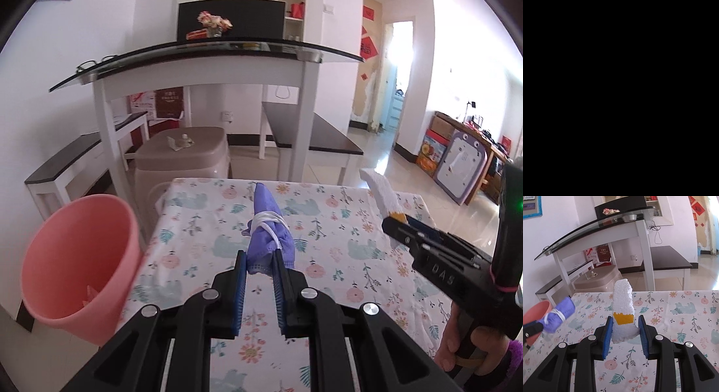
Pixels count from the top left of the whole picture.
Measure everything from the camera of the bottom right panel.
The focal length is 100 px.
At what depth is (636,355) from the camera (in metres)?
0.153

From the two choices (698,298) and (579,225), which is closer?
(698,298)

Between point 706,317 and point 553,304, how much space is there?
1.078 m

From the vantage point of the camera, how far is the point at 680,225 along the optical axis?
108.6 cm

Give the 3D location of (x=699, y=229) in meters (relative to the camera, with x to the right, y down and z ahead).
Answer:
(2.108, -1.751, 1.678)

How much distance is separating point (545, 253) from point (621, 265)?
1.406 m

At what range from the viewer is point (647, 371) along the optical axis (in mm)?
123

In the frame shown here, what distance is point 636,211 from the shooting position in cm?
25.0

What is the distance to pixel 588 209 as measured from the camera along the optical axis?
4.226 feet

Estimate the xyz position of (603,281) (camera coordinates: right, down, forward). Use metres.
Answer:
(-0.095, -0.067, 0.560)

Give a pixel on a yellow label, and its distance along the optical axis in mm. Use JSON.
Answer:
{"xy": [623, 319], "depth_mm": 116}

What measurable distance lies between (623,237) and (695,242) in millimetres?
1489

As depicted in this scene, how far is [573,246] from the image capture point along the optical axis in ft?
1.686

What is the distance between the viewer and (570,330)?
240 millimetres

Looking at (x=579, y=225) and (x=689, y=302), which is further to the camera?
(x=579, y=225)

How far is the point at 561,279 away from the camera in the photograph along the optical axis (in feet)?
3.039

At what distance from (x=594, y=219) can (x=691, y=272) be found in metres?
1.898

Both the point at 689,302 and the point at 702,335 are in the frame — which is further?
the point at 689,302
